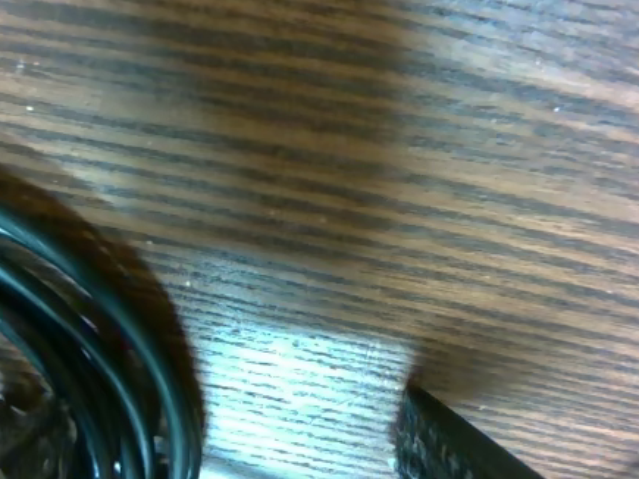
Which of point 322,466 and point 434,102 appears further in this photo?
point 322,466

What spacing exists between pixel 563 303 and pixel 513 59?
44 mm

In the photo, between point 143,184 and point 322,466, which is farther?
point 322,466

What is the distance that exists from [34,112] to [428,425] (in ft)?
0.28

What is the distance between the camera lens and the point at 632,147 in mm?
79

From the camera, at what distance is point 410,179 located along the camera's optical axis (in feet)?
0.26

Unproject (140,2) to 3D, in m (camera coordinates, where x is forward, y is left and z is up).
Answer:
(0.067, 0.027, 0.035)

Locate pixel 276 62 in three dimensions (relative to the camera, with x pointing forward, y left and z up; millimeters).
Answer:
(72, 7, 27)

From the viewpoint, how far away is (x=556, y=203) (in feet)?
0.27

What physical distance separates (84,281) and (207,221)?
2.5 centimetres

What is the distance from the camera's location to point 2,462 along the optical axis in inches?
2.31

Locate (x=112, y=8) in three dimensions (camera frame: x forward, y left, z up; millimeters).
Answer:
(67, 31, 35)

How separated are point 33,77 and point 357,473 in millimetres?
101

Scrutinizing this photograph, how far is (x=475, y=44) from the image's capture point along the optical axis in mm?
72

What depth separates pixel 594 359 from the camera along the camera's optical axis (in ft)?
0.31

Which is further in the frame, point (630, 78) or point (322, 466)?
point (322, 466)

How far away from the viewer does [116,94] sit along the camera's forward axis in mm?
73

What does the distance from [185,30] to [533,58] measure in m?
0.05

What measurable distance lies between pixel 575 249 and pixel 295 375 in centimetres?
5.5

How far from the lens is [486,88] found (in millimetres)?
75

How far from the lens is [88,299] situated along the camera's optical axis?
8.6 centimetres
